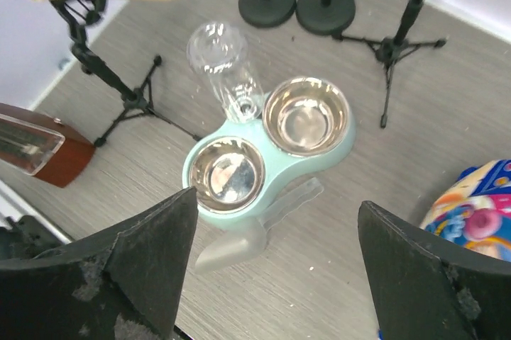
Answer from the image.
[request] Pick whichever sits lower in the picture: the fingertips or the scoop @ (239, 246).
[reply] the scoop @ (239, 246)
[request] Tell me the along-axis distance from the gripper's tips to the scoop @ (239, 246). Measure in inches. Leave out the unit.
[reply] 4.5
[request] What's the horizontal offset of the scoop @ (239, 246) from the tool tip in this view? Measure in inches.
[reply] left 2.2
